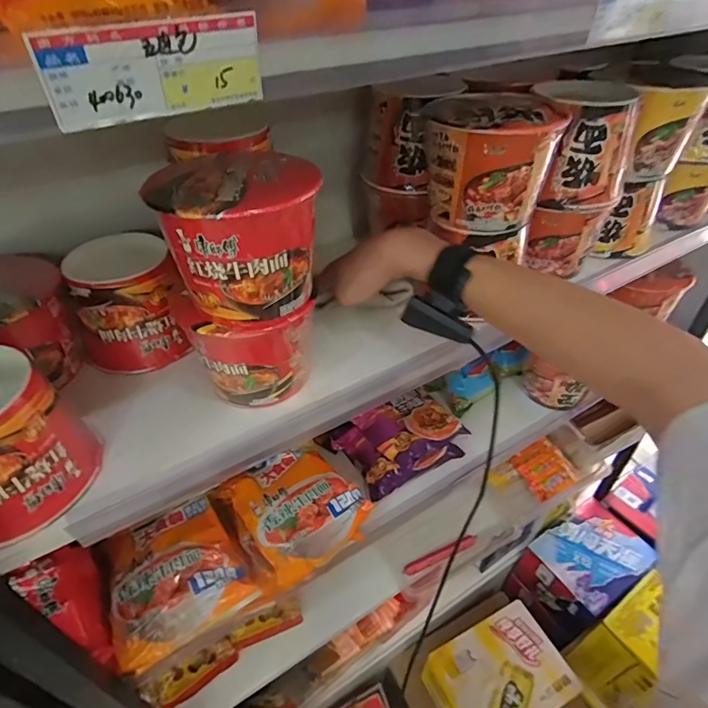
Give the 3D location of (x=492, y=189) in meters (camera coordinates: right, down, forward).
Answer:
(0.139, -0.166, 0.465)

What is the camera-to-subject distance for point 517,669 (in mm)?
1004

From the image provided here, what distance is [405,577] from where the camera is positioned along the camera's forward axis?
0.878 meters

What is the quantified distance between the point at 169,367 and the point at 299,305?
19.3 cm

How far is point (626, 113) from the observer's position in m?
0.500

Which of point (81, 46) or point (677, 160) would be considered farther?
point (677, 160)

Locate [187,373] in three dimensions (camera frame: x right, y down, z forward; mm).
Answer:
(-178, 20, 486)

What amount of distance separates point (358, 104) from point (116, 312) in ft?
1.289

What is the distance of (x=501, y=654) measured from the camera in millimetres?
1025

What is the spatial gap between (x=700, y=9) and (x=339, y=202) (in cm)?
43.2

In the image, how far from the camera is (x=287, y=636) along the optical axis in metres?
0.842

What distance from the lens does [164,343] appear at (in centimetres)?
48.9

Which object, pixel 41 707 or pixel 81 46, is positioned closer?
pixel 81 46

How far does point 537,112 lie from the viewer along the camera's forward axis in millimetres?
463

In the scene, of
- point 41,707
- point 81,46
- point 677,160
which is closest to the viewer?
point 81,46

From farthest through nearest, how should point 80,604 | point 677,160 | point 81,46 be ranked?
point 677,160, point 80,604, point 81,46

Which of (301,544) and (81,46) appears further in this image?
(301,544)

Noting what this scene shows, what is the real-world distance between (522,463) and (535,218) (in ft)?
2.286

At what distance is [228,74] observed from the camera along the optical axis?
24.3cm

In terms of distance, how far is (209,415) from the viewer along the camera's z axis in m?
0.448

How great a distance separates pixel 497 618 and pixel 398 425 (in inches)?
26.31

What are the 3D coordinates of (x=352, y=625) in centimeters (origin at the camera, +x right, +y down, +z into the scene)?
(-0.3, 51.9, 87.6)

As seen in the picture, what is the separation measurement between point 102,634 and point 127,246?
0.434 meters
